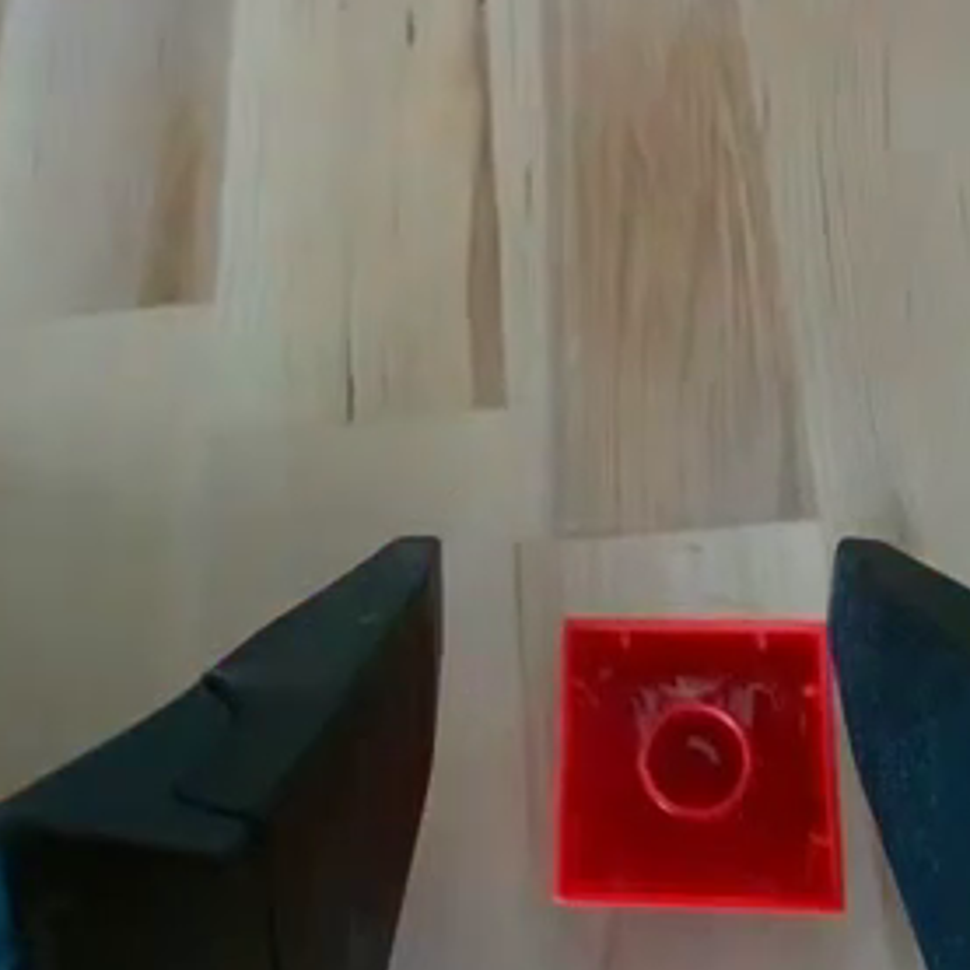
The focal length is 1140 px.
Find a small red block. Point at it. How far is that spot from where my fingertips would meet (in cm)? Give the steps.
Where the fingertips would meet: pixel (659, 598), depth ~ 11.0 cm
Small red block: pixel (698, 810), depth ~ 12.8 cm
Ahead = object depth - fingertip depth = 12.8 - 11.0 = 1.8 cm
Right of the fingertips ~ 0.6 cm
Down from the fingertips ~ 2.7 cm
Straight-line distance = sqrt(ahead**2 + right**2 + down**2) = sqrt(1.8**2 + 0.6**2 + 2.7**2) = 3.3 cm
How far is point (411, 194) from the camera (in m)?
0.186
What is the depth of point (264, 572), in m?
0.163
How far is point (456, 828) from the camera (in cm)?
14.8
